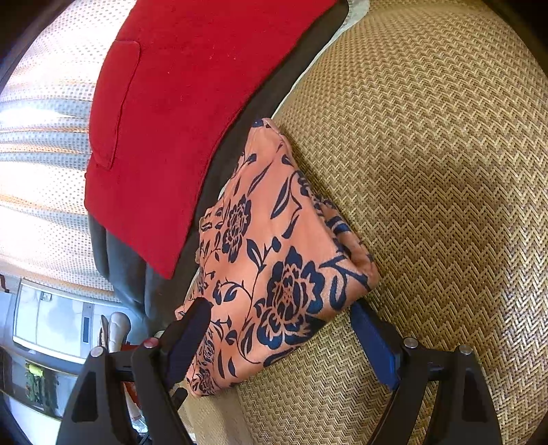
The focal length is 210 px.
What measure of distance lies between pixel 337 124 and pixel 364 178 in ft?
0.237

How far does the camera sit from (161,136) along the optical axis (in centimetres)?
38.4

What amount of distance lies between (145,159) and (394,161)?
1.679ft

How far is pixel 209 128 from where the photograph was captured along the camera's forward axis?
1.228ft

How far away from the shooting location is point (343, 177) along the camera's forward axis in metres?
0.169

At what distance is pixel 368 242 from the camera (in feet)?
0.460

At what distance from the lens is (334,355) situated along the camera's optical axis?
0.138m

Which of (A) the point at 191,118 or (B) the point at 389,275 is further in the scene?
(A) the point at 191,118

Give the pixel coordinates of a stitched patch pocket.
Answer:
(115,103)

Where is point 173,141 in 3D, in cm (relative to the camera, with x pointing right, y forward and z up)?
(-22.0, 39.0, 20.8)

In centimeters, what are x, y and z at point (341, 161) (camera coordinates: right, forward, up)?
(6.0, 17.3, 6.7)

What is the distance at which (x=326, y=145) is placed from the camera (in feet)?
0.623

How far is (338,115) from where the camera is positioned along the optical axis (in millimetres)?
181

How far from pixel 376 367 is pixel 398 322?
47mm

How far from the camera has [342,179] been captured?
0.554ft

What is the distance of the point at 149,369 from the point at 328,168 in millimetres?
196

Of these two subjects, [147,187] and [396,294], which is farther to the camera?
[147,187]
